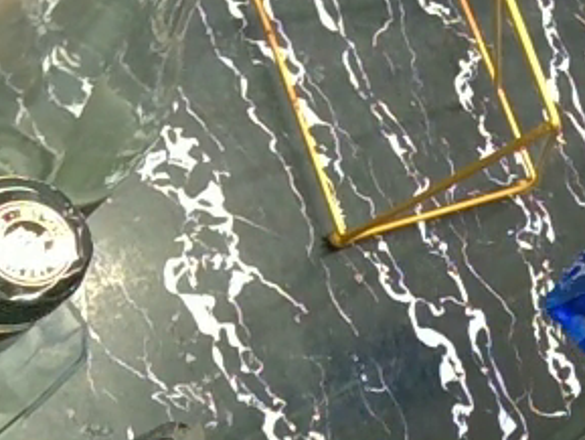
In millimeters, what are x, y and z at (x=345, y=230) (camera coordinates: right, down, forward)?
(36, 7, 586)

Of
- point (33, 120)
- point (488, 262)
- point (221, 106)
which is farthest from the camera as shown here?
point (488, 262)

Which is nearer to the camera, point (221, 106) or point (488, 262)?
point (221, 106)

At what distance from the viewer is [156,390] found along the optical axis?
1.615 ft

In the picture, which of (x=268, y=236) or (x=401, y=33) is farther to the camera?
(x=401, y=33)

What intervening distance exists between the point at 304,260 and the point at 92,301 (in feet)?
0.443

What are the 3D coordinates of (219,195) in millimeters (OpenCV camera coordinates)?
(-41, -13, 551)

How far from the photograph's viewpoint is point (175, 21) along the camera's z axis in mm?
312

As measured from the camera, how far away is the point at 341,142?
2.001ft

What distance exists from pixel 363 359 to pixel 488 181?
19.2cm

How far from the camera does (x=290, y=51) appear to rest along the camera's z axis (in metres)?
0.612

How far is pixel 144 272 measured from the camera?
1.679 feet

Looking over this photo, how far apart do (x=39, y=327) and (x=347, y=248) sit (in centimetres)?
34.4

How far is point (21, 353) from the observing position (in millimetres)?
251

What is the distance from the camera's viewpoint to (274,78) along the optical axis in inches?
23.55

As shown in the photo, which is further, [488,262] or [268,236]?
[488,262]

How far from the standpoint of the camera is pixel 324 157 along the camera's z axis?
0.598 m

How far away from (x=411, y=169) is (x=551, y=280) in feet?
0.488

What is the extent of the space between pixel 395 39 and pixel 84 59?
384mm

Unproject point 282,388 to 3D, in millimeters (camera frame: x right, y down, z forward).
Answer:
(-5, 101, 529)

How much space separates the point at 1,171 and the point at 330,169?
270mm

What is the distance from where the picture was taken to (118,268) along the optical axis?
50.6 centimetres

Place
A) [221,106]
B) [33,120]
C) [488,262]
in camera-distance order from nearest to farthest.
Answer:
[33,120], [221,106], [488,262]
